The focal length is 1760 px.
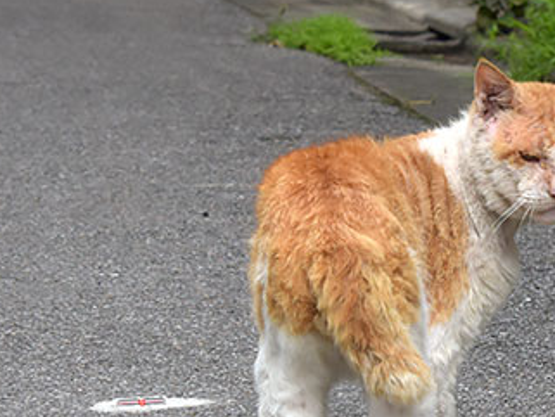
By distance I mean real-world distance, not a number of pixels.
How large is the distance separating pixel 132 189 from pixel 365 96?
1.91 meters

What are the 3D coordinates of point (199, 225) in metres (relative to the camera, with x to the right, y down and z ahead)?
(-0.26, 0.06, 5.91)

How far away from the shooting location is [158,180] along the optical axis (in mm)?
6562

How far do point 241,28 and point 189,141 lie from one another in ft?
10.3

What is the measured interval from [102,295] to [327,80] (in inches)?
137

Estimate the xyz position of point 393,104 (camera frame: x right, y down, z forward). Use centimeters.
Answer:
(52, -46, 786)

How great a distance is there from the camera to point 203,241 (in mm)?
5730

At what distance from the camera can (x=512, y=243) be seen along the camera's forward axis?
3.46m

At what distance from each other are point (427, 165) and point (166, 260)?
2201 mm

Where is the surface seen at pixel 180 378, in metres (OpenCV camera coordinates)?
(-0.24, 0.42, 4.44)

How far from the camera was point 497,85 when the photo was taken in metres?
3.31

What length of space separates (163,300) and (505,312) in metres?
0.98

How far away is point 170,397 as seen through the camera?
4296 millimetres

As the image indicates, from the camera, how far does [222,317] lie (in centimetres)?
493

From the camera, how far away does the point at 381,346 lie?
2.92m

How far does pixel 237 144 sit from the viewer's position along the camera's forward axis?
7120 millimetres

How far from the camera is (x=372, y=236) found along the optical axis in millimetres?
3060
